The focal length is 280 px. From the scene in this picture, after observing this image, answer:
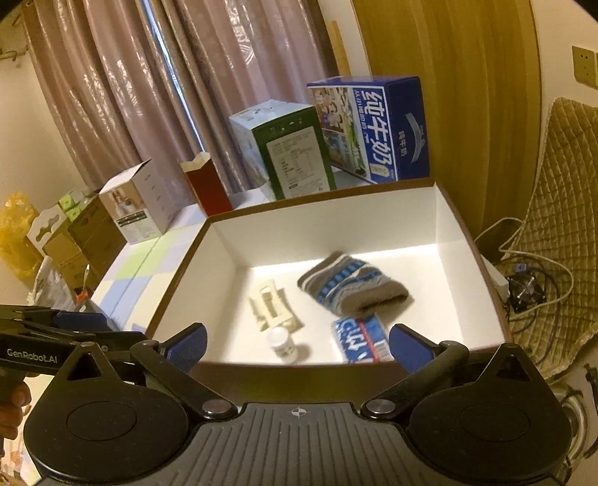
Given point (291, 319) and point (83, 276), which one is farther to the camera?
point (83, 276)

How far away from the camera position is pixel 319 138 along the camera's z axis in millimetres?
491

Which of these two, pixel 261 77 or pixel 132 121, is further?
pixel 132 121

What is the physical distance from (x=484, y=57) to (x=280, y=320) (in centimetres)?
73.5

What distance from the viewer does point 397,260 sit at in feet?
1.313

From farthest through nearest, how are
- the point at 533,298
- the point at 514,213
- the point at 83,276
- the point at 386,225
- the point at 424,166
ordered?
the point at 83,276 > the point at 514,213 > the point at 533,298 > the point at 424,166 > the point at 386,225

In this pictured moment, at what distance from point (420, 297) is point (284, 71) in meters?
1.321

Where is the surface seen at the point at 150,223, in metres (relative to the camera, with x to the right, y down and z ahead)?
(-0.387, -0.093, 0.659)

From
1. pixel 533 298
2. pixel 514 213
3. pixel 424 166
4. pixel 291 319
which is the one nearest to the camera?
pixel 291 319

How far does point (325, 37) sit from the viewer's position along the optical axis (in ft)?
3.376

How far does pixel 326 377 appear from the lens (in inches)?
7.90

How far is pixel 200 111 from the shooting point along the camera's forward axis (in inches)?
50.18

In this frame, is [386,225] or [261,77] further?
[261,77]

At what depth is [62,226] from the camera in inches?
44.82

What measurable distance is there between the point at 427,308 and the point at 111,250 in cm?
146.6

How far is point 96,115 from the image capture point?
1.242 meters

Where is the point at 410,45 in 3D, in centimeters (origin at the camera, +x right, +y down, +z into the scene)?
(24.6, -46.7, 44.4)

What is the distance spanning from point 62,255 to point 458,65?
164.7cm

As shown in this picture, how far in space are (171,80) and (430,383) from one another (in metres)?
1.618

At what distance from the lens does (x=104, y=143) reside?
140.2 centimetres

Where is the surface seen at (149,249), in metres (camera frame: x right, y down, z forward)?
(-0.389, -0.026, 0.659)

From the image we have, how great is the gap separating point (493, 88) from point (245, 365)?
78.0cm

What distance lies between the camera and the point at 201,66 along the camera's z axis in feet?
3.715
